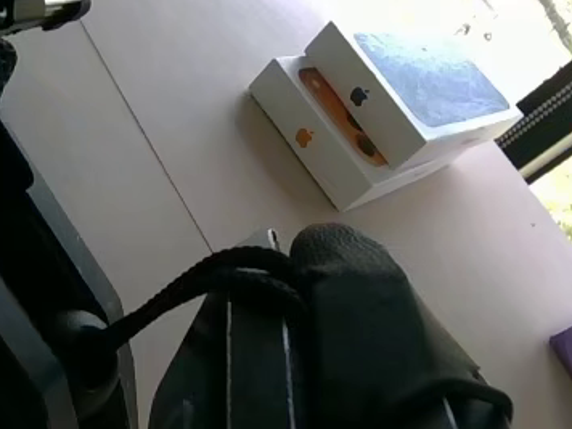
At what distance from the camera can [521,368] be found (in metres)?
0.389

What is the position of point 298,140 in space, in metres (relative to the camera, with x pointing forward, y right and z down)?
(0.360, 0.006, -0.042)

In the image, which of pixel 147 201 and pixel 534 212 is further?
pixel 534 212

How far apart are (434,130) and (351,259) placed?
28.2cm

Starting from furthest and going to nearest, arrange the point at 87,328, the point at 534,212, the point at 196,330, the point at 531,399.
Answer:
the point at 534,212, the point at 531,399, the point at 87,328, the point at 196,330

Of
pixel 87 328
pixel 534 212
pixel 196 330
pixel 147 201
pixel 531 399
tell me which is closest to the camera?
pixel 196 330

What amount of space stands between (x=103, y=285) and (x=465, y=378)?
0.068 metres

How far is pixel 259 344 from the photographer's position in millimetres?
67

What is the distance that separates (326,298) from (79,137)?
0.226 metres

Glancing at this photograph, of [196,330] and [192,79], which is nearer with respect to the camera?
[196,330]

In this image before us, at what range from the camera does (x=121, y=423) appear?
0.113m

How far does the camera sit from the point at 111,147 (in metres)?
0.279

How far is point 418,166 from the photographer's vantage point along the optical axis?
0.386m

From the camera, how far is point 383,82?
1.104 feet

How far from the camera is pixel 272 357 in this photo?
2.58 inches

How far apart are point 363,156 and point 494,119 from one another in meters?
0.114

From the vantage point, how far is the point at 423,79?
374 millimetres

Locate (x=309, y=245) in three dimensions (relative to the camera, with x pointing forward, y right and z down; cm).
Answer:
(7.9, 0.3, 0.4)

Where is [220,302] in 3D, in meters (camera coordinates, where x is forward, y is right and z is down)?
(0.072, -0.007, 0.010)

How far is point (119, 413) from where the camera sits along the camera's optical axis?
111 millimetres

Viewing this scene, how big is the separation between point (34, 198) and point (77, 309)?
2.0 centimetres

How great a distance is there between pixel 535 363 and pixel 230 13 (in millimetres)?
293

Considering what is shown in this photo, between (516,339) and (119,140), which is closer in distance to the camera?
(119,140)
